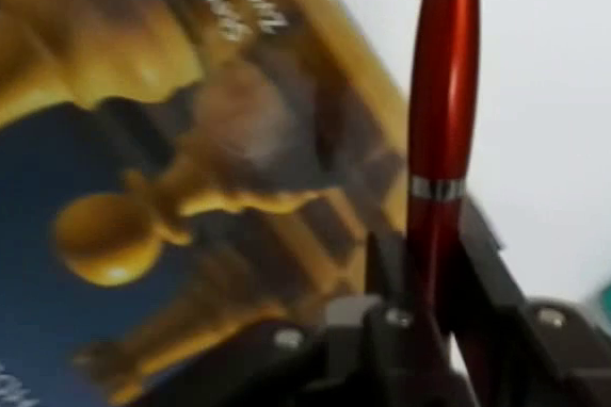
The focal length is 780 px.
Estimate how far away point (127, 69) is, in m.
0.235
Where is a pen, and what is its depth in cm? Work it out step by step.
Position in the image: (447, 69)
Edges: (410, 100), (476, 106)
Apparent size = sqrt((476 - 410)**2 + (106 - 100)**2) = 66 px
Actual size ~ 1.3 cm
Distance from the camera = focal length * actual size / apparent size = 780 * 1.3 / 66 = 15.4 cm
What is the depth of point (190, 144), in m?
0.246
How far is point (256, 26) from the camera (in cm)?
23.3
